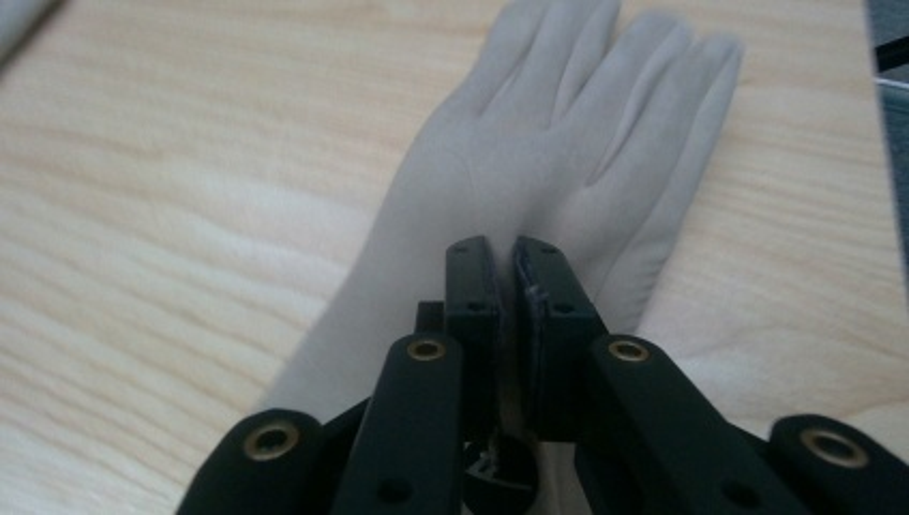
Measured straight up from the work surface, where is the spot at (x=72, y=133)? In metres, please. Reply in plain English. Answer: It's 0.00 m up.
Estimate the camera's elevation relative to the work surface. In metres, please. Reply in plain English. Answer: It's 0.12 m up.
